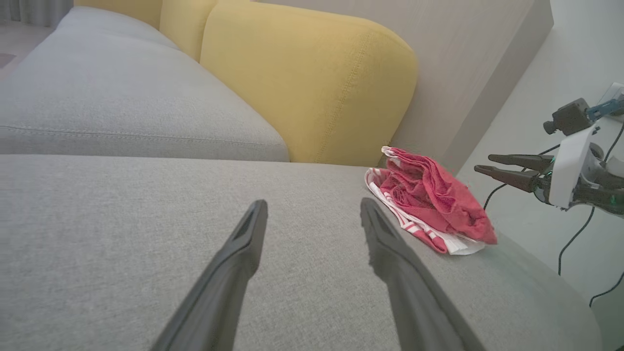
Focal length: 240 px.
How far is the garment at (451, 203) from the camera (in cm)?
34.3
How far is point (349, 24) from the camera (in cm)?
57.3
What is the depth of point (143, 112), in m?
0.429
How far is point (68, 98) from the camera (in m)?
0.374
